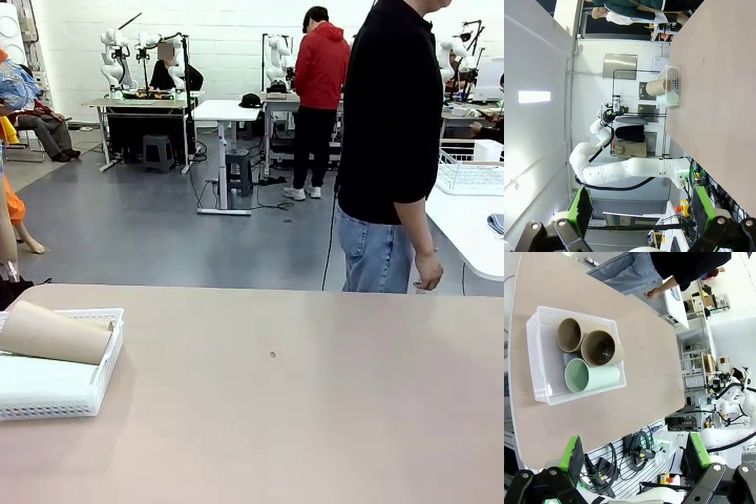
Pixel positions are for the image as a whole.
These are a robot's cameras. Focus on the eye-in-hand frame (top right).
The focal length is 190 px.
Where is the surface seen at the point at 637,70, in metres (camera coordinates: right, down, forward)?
(0.159, -1.210, 4.050)

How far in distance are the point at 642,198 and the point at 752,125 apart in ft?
14.601

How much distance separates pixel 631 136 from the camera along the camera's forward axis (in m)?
4.206

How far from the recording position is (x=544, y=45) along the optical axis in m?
2.600

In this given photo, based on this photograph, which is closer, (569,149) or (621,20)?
(621,20)

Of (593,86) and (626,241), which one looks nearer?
(626,241)

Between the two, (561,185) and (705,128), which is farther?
(561,185)

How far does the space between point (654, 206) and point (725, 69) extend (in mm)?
4583

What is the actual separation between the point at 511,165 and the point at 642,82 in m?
3.080

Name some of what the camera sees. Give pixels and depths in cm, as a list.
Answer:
- distant basket [675, 82]: 93.4 cm

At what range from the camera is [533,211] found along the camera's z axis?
239.4 cm

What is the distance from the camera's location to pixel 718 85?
497mm

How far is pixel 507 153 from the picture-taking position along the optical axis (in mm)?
1882

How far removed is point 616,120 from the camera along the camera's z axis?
423.9cm

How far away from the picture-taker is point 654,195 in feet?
14.454

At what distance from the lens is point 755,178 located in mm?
306

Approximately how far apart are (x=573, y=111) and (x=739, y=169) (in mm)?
4135

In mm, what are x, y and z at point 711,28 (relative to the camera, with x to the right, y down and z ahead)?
(258, -321, 523)
